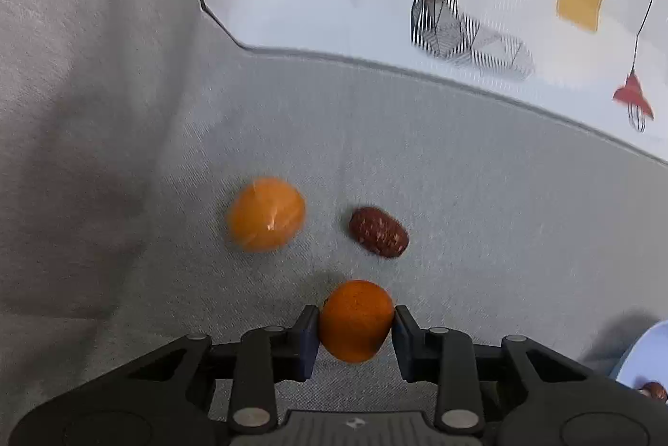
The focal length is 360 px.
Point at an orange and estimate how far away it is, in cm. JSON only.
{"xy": [356, 314], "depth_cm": 13.6}
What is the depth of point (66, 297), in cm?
12.2
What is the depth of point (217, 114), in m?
0.219
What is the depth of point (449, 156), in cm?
24.2
